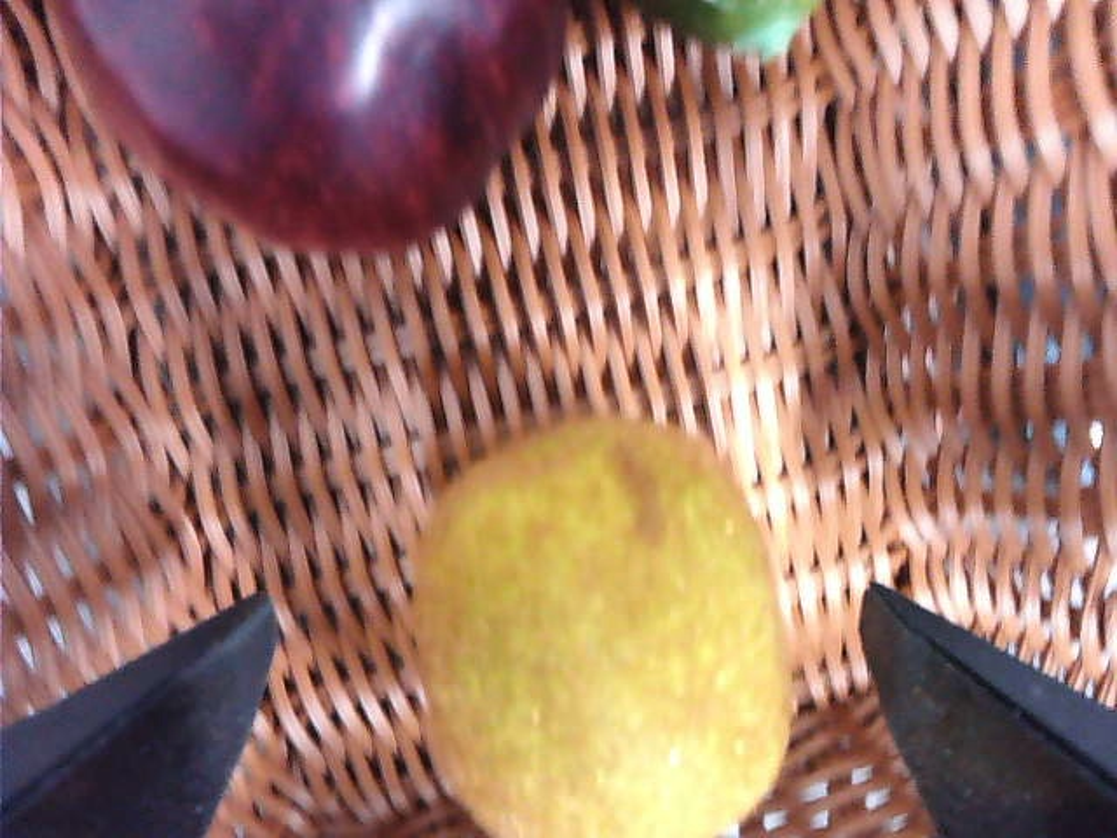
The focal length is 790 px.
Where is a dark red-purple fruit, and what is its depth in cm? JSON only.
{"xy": [315, 105], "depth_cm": 8.5}
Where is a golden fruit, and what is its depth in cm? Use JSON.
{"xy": [601, 629], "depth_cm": 10.7}
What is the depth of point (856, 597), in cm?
15.9
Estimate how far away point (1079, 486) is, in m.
0.118
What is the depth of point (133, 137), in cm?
9.1
